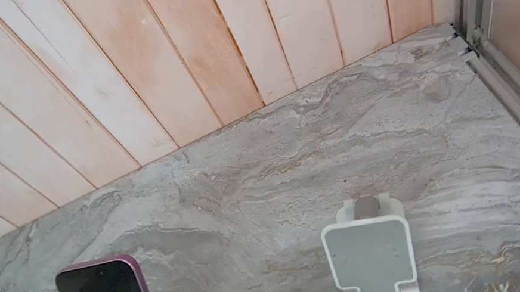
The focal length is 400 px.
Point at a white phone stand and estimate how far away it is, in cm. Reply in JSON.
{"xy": [366, 242], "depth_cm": 30.7}
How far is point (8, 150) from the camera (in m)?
0.525
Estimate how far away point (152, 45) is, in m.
0.466
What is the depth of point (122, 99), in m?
0.508
